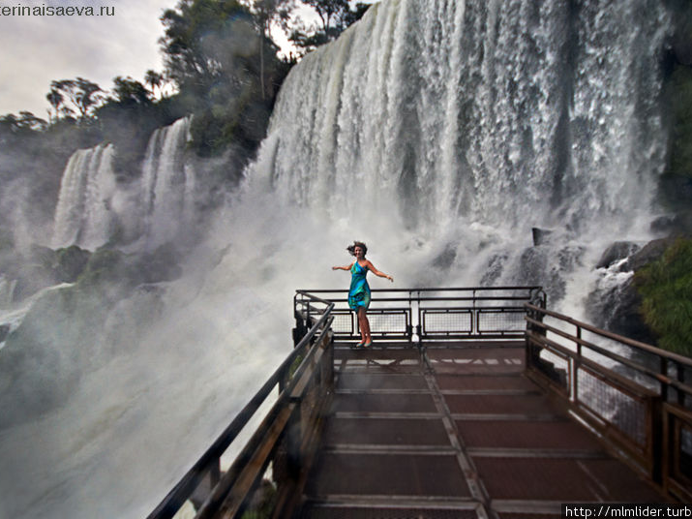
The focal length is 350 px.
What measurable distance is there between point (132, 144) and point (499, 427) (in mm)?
43314

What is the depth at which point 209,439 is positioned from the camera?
930 cm

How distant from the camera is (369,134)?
1752cm

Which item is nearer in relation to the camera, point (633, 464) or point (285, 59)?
point (633, 464)

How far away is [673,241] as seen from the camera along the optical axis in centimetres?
880

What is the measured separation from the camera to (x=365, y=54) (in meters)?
18.4

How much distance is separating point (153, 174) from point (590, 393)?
3950cm

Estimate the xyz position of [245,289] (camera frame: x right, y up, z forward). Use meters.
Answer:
(-5.59, -1.64, 19.75)

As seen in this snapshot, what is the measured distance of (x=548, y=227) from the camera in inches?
529

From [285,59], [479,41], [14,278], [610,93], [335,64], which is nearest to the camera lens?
[610,93]

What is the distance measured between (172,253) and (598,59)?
28.4 metres

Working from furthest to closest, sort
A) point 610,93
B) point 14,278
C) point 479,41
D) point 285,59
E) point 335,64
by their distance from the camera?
point 285,59
point 14,278
point 335,64
point 479,41
point 610,93

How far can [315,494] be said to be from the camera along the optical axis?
267cm

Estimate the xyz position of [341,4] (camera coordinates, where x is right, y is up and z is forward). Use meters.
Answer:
(-0.46, 25.13, 34.85)

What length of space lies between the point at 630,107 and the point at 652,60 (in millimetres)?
1435

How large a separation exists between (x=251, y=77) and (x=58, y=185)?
2843 cm

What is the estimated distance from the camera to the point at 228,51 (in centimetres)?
3308

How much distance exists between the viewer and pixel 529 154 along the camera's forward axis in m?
13.8

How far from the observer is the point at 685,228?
10.4 m

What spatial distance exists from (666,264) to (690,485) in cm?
809

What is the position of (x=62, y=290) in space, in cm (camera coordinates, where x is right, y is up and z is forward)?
(-1602, -172, 2015)

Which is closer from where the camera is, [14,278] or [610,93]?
[610,93]

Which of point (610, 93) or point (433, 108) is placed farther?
point (433, 108)
